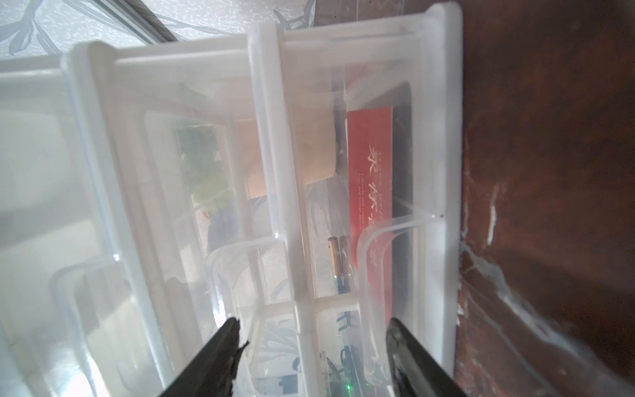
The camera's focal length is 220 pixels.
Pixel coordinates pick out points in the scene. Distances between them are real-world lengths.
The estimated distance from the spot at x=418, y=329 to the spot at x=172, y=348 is 126 millimetres.
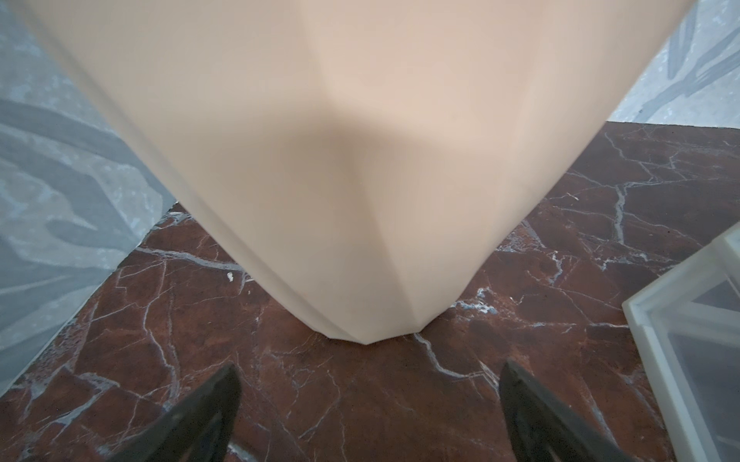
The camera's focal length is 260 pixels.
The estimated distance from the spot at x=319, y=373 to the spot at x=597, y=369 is 171 millimetres.
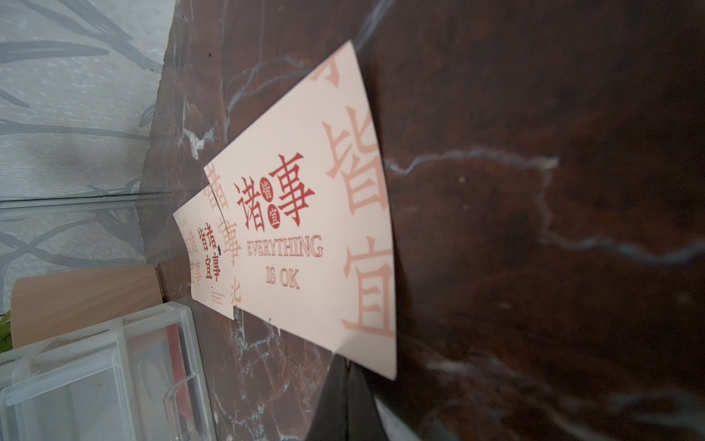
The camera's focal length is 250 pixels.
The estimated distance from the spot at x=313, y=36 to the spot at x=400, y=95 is 46 millimetres.
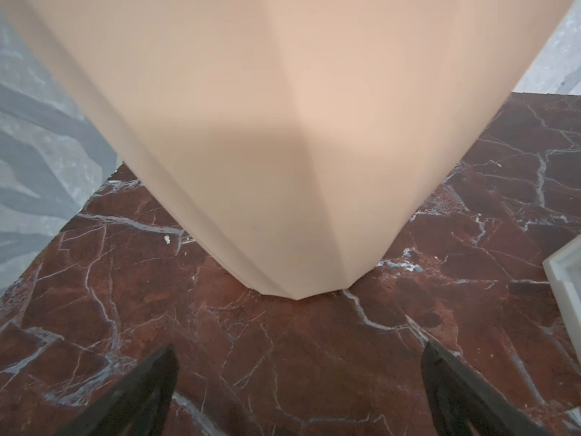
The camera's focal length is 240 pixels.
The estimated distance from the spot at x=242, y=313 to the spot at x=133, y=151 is 124 millimetres.
